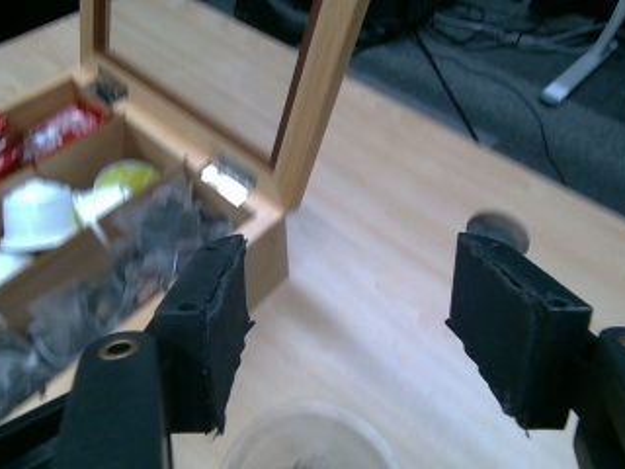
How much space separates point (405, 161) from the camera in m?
0.386

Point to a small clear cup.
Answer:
(311, 440)

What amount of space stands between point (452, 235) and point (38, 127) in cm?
33.1

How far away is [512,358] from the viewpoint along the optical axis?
7.5 centimetres

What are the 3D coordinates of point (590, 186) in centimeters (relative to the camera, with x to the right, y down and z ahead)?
(83.1, -14.3, 125.5)

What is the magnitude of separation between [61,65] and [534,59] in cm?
169.7

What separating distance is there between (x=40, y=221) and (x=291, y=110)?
166 millimetres

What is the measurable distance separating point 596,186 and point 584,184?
3.4 cm

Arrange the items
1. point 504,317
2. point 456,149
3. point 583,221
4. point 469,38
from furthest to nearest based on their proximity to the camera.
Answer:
point 469,38, point 456,149, point 583,221, point 504,317

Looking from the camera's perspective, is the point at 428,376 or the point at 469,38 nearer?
the point at 428,376

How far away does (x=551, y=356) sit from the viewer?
0.224 ft

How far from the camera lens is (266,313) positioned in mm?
296

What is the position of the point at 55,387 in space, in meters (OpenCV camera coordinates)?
(-0.116, 0.069, 0.191)

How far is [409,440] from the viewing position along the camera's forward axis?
250 mm

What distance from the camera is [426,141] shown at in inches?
15.79

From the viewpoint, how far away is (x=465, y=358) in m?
0.279

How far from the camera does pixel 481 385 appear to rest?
0.269 metres
